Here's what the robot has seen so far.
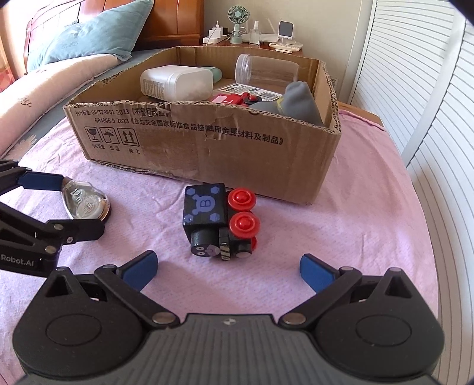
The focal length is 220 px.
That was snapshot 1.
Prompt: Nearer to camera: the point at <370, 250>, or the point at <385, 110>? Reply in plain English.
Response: The point at <370, 250>.

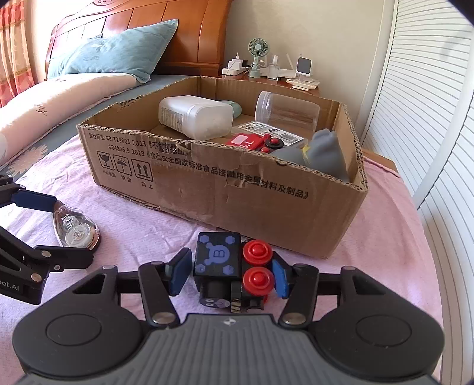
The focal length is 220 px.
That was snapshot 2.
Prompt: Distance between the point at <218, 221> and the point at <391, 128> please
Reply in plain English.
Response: Roughly 0.942m.

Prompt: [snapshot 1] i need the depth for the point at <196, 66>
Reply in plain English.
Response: 0.331m or so.

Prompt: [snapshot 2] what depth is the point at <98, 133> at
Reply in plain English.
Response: 0.160m from the camera.

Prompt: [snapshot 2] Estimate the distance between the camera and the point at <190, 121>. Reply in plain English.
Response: Depth: 0.232m.

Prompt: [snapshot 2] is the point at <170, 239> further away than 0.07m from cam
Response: Yep

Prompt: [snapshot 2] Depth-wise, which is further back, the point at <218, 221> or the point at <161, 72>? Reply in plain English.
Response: It would be the point at <161, 72>.

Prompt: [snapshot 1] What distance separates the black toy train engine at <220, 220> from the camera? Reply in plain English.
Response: I'd estimate 0.140m.

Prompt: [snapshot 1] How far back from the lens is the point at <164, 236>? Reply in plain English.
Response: Looks like 0.162m.

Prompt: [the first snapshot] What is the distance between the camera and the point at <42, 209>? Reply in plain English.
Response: It's roughly 0.175m from the lens.

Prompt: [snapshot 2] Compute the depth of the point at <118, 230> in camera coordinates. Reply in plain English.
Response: The point at <118, 230> sits about 0.179m away.

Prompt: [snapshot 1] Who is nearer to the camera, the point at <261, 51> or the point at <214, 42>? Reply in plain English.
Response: That would be the point at <261, 51>.

